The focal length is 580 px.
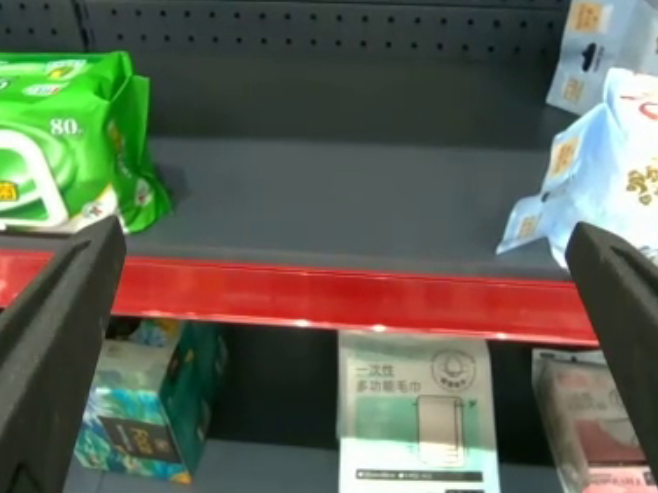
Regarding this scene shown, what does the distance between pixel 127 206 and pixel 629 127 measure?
28.7cm

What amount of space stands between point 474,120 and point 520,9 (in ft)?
0.445

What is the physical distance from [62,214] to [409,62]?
364 mm

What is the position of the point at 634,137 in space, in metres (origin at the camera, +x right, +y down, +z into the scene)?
(0.150, -0.053, 0.292)

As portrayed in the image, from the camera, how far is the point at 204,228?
379mm

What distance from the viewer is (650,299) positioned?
10.5 cm

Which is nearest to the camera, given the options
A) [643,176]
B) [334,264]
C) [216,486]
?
[643,176]

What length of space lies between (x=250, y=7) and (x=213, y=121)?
14.5 centimetres

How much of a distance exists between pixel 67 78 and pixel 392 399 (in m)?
0.464

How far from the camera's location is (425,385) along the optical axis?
25.39 inches

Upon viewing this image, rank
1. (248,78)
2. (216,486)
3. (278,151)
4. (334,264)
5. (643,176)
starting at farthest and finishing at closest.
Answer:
(216,486) → (248,78) → (278,151) → (334,264) → (643,176)

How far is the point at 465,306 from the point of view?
357 millimetres

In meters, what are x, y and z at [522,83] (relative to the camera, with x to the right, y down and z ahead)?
(0.176, -0.148, 0.540)

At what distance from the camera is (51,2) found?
56.7cm

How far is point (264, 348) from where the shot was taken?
797 millimetres

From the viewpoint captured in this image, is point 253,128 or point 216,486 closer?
point 253,128

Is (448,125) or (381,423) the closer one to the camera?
(448,125)

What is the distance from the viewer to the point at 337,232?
378mm

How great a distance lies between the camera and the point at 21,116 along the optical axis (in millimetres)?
311

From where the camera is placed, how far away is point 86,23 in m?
0.579

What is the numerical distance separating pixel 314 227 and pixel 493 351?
1.669 ft

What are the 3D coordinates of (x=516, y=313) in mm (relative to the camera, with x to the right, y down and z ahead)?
(114, 41, 356)
